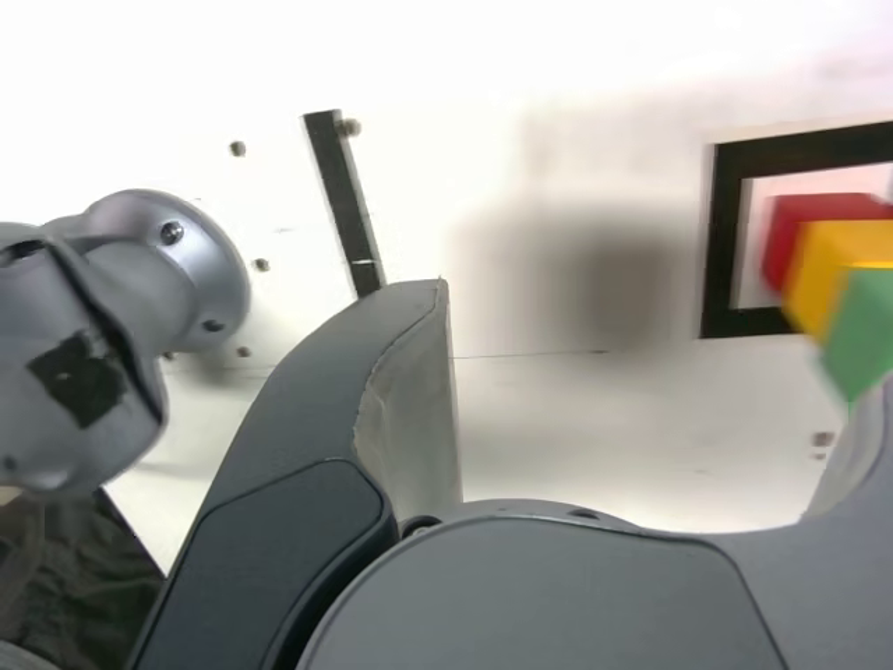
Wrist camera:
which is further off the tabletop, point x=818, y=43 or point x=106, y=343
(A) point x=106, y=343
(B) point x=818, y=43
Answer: A
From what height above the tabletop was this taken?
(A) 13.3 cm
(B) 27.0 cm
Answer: B
